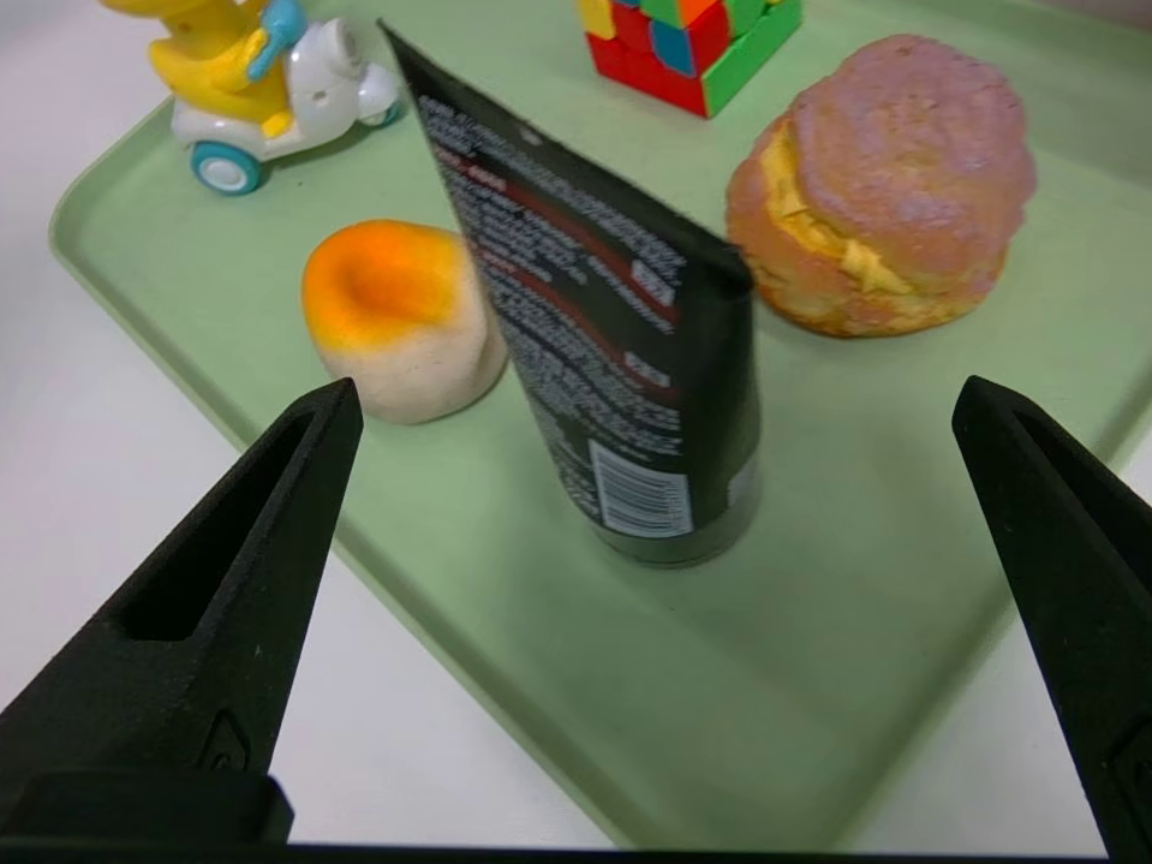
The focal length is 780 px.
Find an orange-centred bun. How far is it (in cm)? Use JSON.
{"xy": [395, 317], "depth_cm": 22.3}
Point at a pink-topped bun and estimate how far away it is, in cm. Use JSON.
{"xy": [881, 192], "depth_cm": 18.1}
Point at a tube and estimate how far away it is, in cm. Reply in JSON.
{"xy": [618, 359], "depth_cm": 12.3}
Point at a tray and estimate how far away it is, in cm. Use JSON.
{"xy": [774, 672], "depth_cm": 18.7}
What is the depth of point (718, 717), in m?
0.185
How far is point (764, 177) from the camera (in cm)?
20.7
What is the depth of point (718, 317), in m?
0.101
